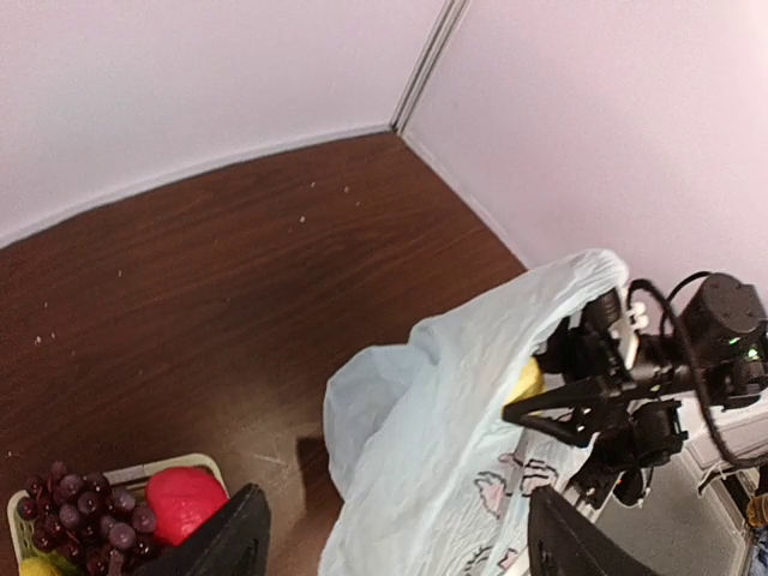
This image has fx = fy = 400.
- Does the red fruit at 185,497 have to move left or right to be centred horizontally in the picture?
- right
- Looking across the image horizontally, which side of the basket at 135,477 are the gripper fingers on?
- right
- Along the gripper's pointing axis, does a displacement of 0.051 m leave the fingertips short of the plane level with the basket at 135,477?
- yes
